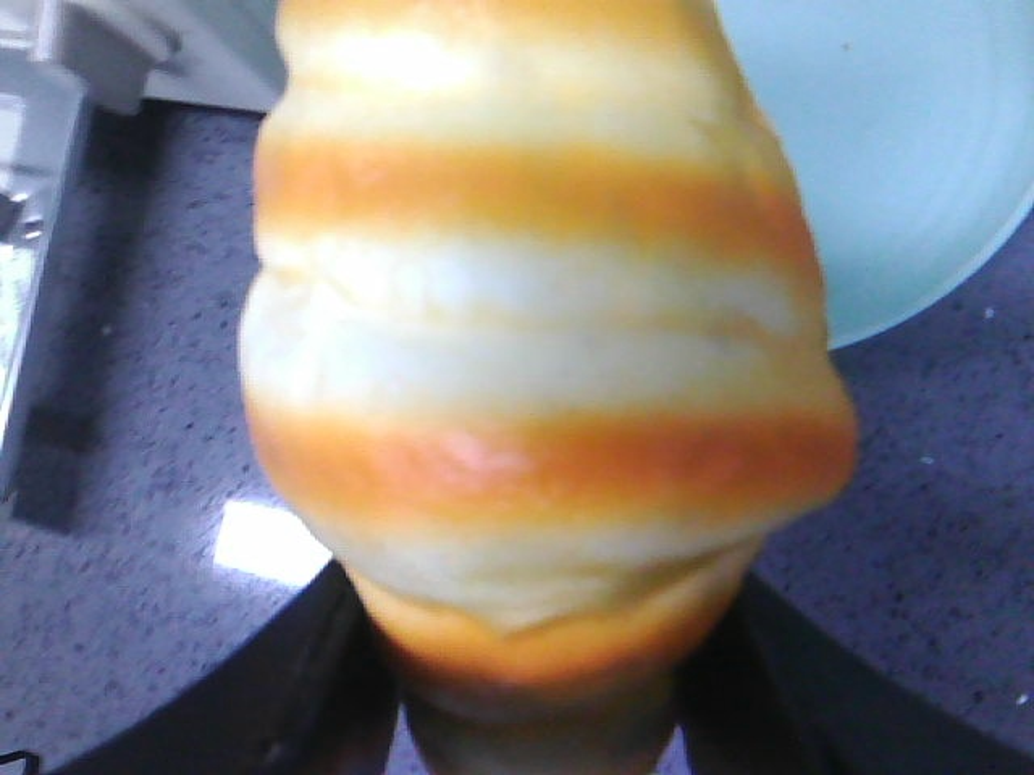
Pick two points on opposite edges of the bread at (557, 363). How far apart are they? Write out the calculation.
Physical size ~ 5.8 cm
Edges: (241, 363), (829, 363)
Apparent size = 829 - 241 = 588 px
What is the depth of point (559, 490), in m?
0.06
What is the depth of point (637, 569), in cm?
7.0
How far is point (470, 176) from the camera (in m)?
0.07
